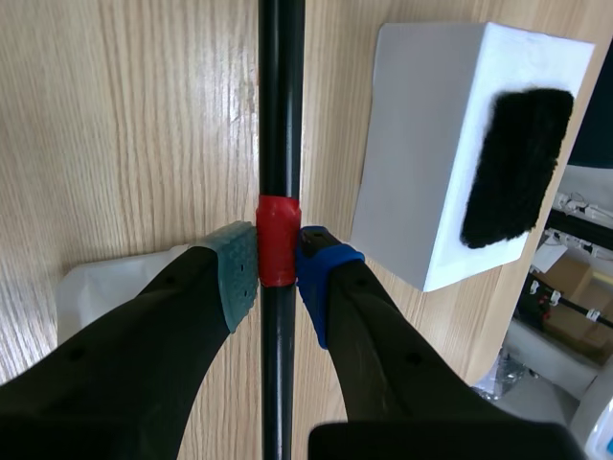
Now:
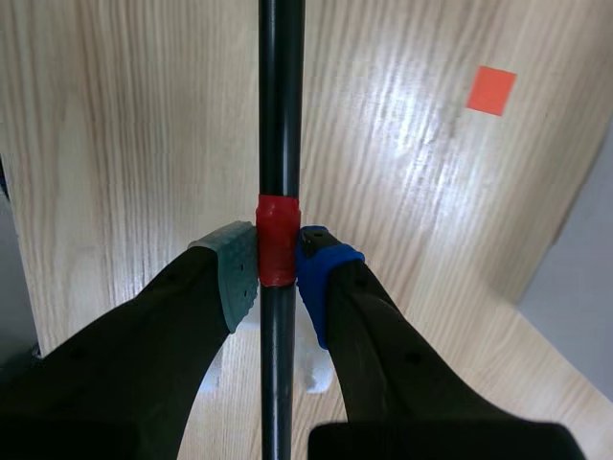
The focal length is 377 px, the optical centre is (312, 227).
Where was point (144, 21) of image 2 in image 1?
out of view
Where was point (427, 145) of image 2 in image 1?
[234, 122]
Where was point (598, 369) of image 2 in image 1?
[405, 270]
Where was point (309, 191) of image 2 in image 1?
[138, 181]
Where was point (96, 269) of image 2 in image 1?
out of view
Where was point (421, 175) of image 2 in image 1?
[238, 148]
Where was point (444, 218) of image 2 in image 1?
hidden
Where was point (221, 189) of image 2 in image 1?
[45, 196]
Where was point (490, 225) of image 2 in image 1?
[308, 180]
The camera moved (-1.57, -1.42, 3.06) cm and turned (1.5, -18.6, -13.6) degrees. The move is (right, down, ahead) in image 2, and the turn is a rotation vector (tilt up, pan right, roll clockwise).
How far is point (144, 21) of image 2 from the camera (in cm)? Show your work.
In image 1: out of view, so can't triangulate
Estimated depth ~ 13.9 cm
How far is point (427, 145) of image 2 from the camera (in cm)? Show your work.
In image 1: (234, 122)
Lens distortion: small
Corrected for the turn = (234, 122) rotated by (-1.5, 18.6, 13.6) degrees = (382, 132)
Shift in x = 382 - 427 = -45 px
Pixels from centre = 382 - 312 = 70 px
Depth = (focal length * move right - pixels from centre * move ahead) / shift = (377 * (-1.57) - 70 * 3.06) / (-45) = (-591.89 - 214.2) / (-45) = -806.09 / (-45) = 17.9 cm
